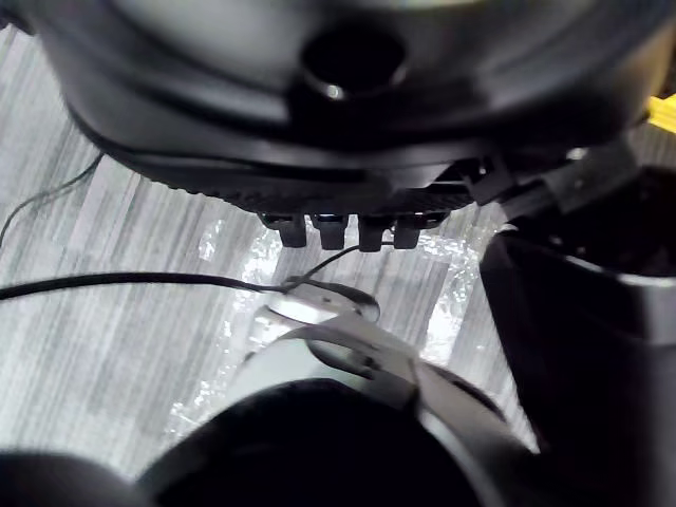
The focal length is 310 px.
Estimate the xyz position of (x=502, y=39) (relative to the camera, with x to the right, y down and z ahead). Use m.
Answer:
(0.018, -0.027, 0.036)

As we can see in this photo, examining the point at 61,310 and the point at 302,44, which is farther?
the point at 61,310

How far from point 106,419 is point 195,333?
0.894ft

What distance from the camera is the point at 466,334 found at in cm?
63.0

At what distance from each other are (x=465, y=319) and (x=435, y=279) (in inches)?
3.97

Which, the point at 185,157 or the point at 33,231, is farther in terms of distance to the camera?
the point at 33,231

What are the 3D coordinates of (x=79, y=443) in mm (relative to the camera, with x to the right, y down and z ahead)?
(-580, 369, 663)

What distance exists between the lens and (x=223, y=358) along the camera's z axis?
0.64 meters

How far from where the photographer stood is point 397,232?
131mm

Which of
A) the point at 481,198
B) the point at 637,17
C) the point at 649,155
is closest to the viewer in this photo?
the point at 637,17

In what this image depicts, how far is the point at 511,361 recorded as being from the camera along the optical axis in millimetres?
66

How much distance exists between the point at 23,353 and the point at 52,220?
289 mm

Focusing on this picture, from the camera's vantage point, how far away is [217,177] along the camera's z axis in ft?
0.20

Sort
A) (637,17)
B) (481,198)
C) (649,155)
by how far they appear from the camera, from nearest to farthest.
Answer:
(637,17), (481,198), (649,155)

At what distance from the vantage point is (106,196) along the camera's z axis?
2.112 feet

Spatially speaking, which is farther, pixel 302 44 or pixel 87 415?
pixel 87 415

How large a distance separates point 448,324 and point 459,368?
92mm

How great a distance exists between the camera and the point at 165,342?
64.4 cm

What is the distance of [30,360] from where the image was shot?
654 millimetres

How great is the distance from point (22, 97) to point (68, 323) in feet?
1.59

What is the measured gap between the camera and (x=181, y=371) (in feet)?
2.12

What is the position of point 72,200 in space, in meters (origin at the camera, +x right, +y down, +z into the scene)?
(-0.575, -0.144, 0.645)

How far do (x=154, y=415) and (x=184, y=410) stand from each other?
6.4cm
